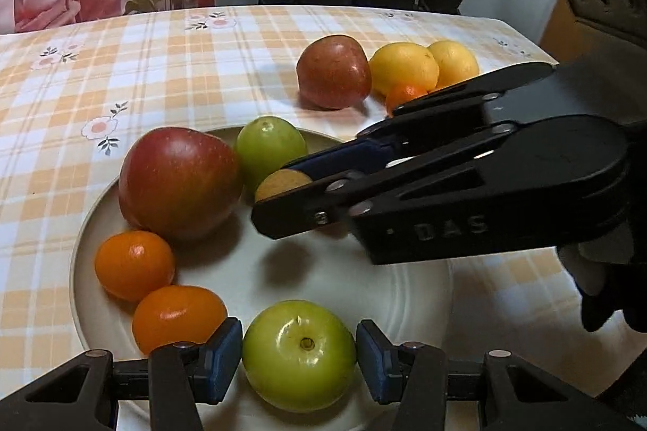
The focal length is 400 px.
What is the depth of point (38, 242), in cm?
21.3
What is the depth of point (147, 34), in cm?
39.8
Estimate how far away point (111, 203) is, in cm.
20.7
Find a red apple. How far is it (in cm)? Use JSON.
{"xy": [179, 186], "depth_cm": 18.2}
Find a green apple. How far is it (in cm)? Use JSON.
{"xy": [298, 356], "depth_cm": 13.8}
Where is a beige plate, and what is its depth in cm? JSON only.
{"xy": [251, 270], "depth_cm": 21.4}
